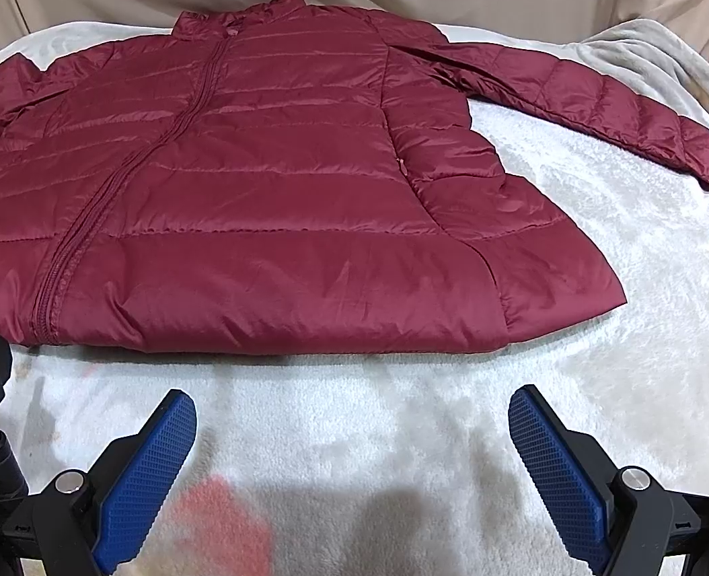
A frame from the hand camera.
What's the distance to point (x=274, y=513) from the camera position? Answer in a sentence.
I'd say 4.8 in.
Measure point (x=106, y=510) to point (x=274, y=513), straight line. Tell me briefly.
Around 2.9 in, point to point.
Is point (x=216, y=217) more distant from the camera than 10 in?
No
